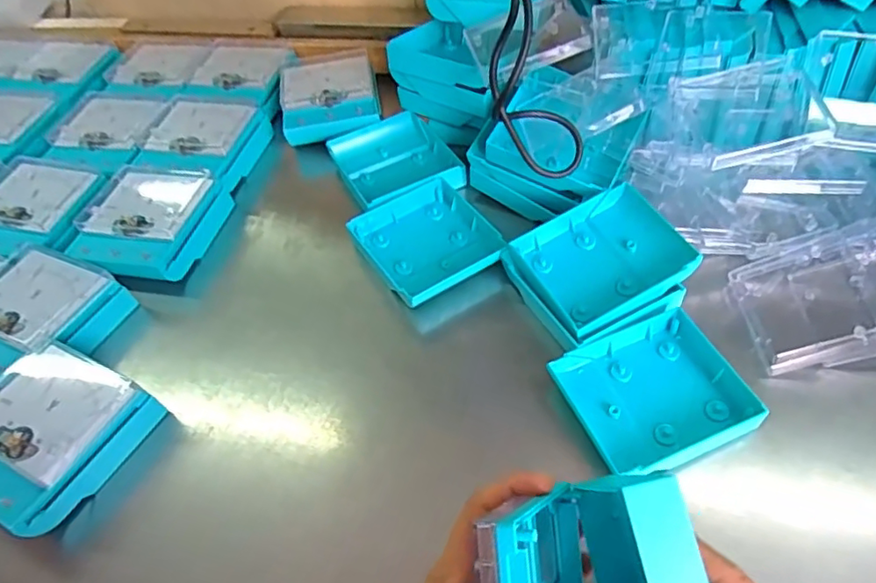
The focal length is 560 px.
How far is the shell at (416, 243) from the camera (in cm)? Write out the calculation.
Edge pixels: (375, 269), (479, 211)
Physical span: about 10.7 cm
Span in pixels = sqrt((479 - 375)^2 + (269 - 211)^2) = 119 px
Depth = focal length * physical span / span in pixels = 560 * 10.7 / 119 = 50.4 cm
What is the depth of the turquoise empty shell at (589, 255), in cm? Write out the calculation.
Edge pixels: (528, 305), (667, 220)
Physical span: about 13.1 cm
Span in pixels = sqrt((667 - 528)^2 + (305 - 220)^2) = 163 px
Depth = focal length * physical span / span in pixels = 560 * 13.1 / 163 = 45.0 cm
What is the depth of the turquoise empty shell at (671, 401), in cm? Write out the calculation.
Edge pixels: (586, 434), (729, 363)
Physical span: about 11.4 cm
Span in pixels = sqrt((729 - 586)^2 + (434 - 363)^2) = 160 px
Depth = focal length * physical span / span in pixels = 560 * 11.4 / 160 = 39.9 cm
